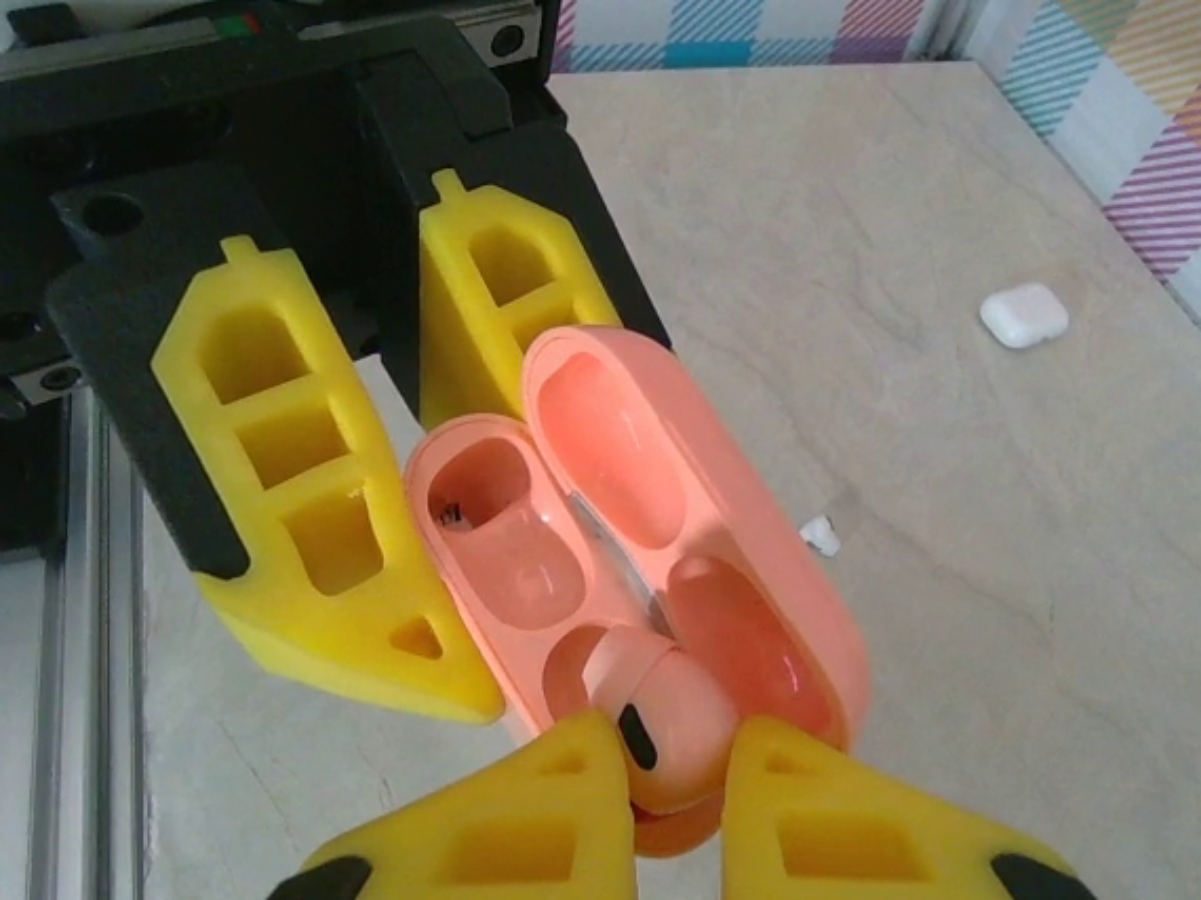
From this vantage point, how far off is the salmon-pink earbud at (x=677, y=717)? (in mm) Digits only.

88

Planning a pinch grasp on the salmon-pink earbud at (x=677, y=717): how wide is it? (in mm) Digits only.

12

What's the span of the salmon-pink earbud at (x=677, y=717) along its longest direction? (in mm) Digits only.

22

